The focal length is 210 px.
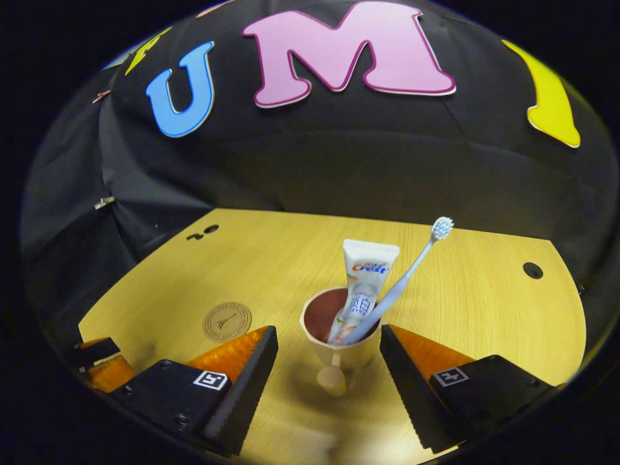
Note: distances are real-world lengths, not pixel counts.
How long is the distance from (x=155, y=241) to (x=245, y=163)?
2.128 feet

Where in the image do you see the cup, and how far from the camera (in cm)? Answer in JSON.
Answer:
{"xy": [340, 341], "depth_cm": 14.9}

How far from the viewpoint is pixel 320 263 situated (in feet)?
1.23

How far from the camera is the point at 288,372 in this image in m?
0.20

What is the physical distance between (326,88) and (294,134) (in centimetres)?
12.4

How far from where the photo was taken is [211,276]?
39.0 centimetres

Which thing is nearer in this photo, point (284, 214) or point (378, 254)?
point (378, 254)

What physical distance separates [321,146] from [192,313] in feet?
1.40

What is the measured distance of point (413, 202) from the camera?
1.273ft

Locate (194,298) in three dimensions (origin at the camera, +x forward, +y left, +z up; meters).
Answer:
(0.337, 0.224, -0.141)

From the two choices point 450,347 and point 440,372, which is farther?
point 450,347

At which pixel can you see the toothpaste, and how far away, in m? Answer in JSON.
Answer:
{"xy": [362, 283], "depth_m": 0.161}

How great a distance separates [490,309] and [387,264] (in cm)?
22.6

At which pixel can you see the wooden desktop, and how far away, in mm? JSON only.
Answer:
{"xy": [478, 283], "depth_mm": 244}

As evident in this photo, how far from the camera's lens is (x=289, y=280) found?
0.35 m

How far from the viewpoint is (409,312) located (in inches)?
9.56

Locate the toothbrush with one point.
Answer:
(405, 274)

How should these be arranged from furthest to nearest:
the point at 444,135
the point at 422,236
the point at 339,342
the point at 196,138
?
the point at 196,138, the point at 422,236, the point at 444,135, the point at 339,342

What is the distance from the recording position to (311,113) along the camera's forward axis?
0.32 metres

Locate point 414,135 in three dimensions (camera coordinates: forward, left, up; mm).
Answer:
(288, -175, 191)

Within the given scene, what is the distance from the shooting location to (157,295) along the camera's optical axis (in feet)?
1.16
